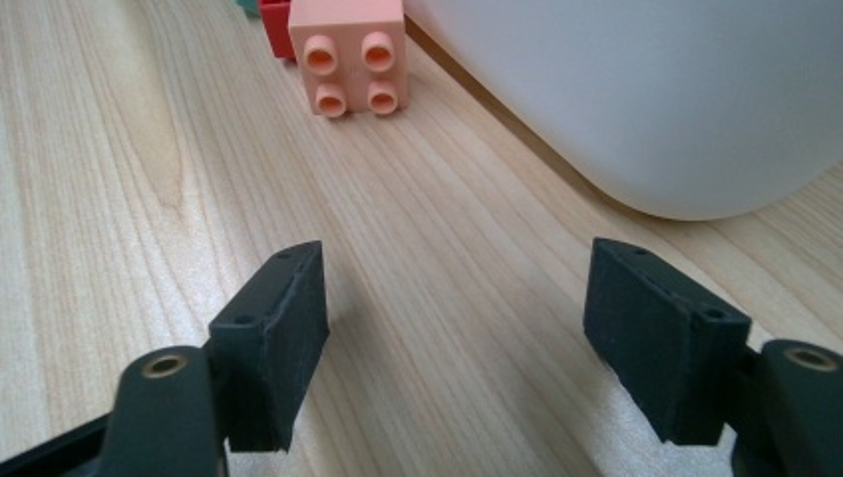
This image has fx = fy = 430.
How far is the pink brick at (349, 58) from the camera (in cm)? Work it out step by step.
True span ≈ 3.1 cm
Opposite edges: (297, 58), (404, 58)
Apparent span = 404 - 297 = 107 px
Distance = focal length × true span / apparent span = 430 × 3.1 / 107 = 12.5 cm
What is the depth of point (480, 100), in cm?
14.7
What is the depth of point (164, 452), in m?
0.045
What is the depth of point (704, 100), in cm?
8.3
